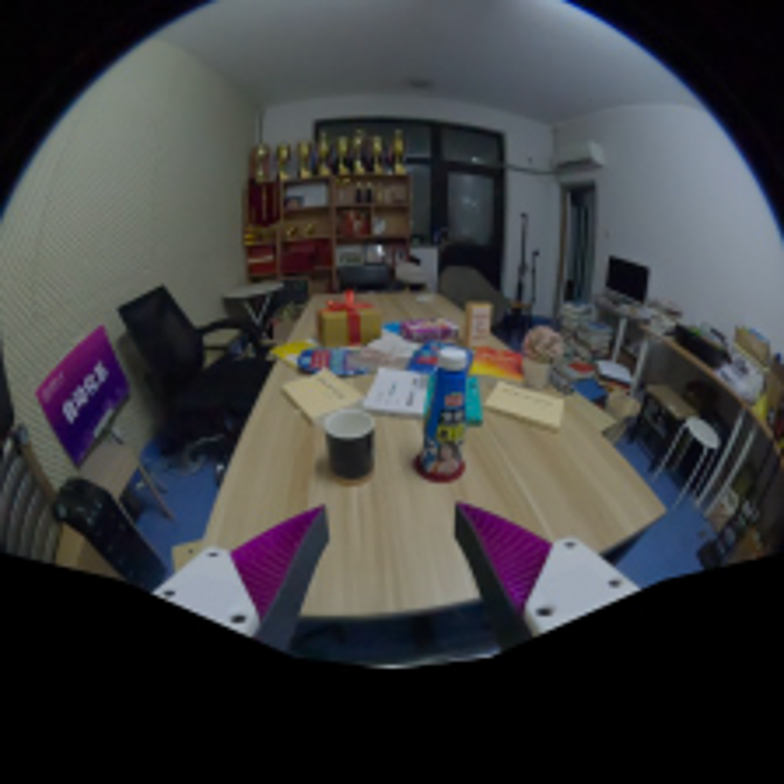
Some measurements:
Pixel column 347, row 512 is zero centimetres above the work surface.
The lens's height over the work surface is thirty-eight centimetres.
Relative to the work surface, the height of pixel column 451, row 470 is two centimetres.
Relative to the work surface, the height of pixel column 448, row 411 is thirteen centimetres.
